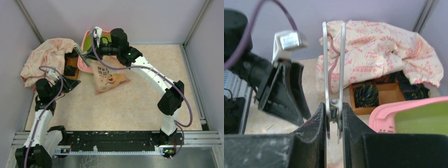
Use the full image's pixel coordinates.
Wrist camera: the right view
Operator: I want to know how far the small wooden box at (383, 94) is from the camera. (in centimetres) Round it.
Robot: 56 centimetres
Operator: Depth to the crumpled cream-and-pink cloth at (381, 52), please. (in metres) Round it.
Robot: 0.47 metres
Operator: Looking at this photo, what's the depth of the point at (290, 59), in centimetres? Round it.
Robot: 32 centimetres
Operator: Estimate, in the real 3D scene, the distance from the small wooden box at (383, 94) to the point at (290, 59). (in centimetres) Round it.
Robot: 37 centimetres
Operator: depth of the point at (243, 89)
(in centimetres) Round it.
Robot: 59 centimetres
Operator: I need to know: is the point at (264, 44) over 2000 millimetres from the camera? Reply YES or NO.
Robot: NO
